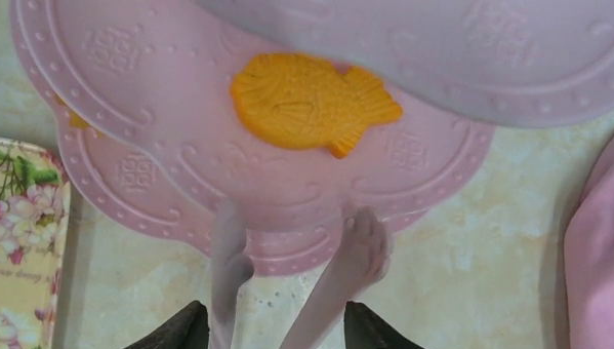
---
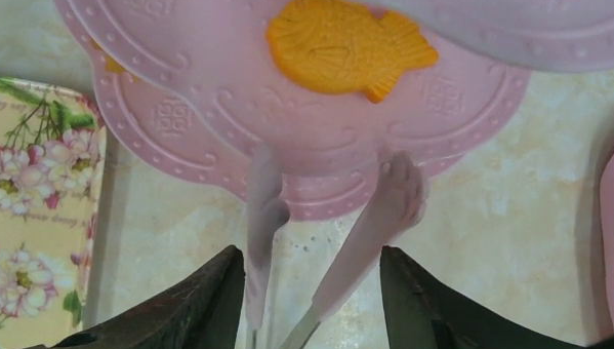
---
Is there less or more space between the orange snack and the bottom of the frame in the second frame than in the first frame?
More.
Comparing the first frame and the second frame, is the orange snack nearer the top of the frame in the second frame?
Yes.
